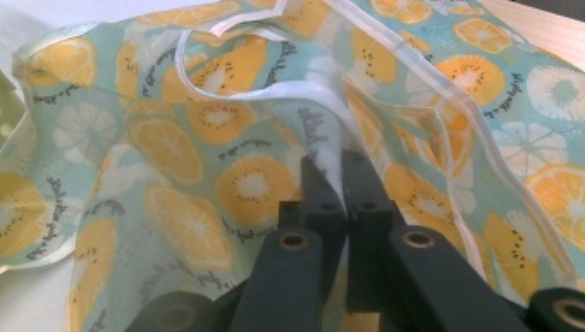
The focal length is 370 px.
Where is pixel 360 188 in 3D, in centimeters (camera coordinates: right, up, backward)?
(1.6, -0.5, -8.9)

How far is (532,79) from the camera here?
0.247 m

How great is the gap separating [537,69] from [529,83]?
0.055 ft

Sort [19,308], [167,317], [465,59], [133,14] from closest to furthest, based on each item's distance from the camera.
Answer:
[167,317]
[19,308]
[465,59]
[133,14]

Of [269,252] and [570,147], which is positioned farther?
[570,147]

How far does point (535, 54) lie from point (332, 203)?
0.867 feet

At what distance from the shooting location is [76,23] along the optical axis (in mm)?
335

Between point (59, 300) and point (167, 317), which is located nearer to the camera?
point (167, 317)

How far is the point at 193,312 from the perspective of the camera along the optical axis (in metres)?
0.058

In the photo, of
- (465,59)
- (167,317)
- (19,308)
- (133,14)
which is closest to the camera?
(167,317)

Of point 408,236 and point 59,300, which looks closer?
point 408,236

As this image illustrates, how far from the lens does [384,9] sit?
307 mm

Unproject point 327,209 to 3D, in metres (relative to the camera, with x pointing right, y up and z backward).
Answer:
(0.008, -0.010, -0.084)

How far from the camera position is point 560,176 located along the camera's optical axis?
210mm

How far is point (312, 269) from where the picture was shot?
64 mm

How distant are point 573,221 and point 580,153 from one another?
0.149ft

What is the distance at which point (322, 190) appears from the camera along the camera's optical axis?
0.297 feet

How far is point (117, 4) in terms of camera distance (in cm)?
34.7

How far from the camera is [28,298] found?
0.196 meters

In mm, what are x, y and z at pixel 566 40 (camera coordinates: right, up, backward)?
(234, 107, -311)

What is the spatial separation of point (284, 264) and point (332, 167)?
1.53 inches

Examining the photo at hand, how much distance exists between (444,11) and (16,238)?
13.61 inches
